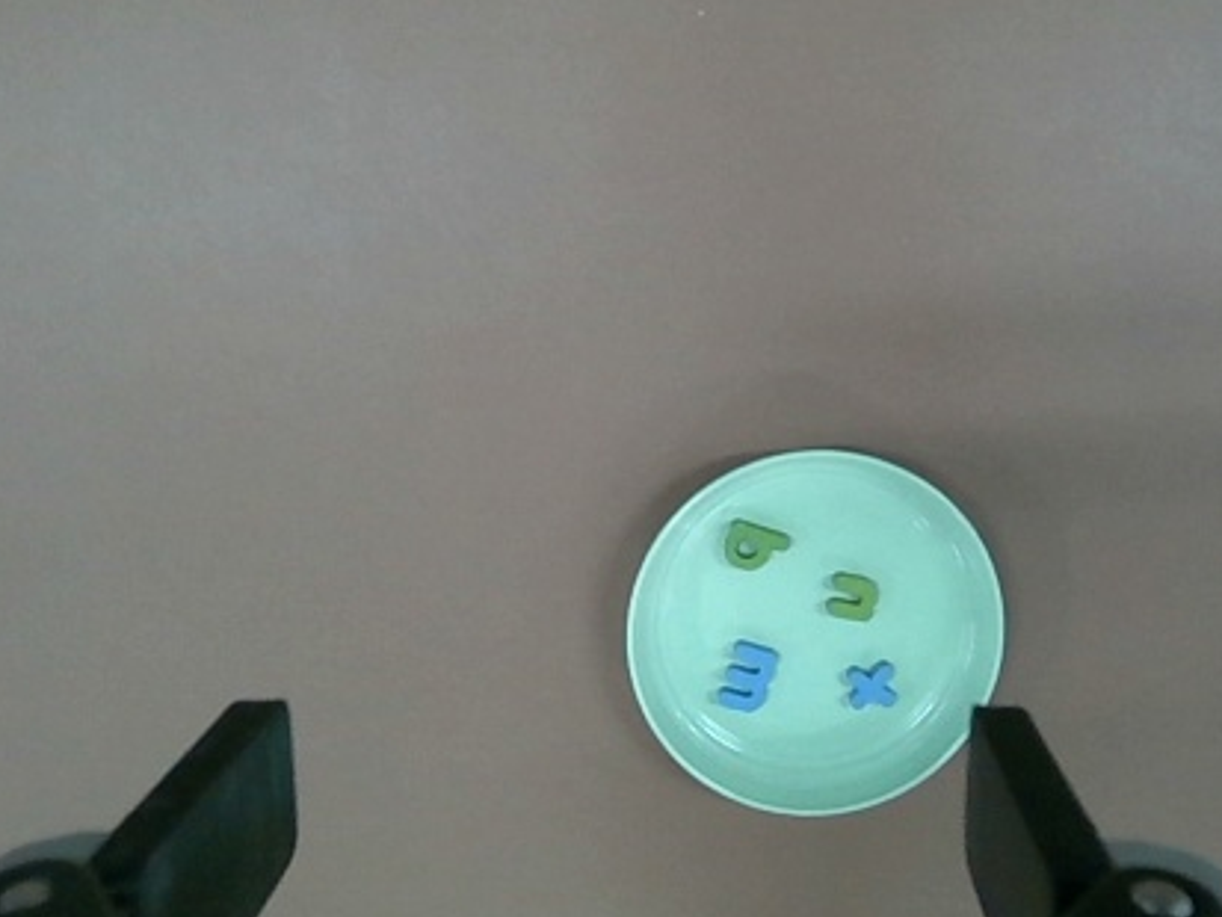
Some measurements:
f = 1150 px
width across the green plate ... 20.1 cm
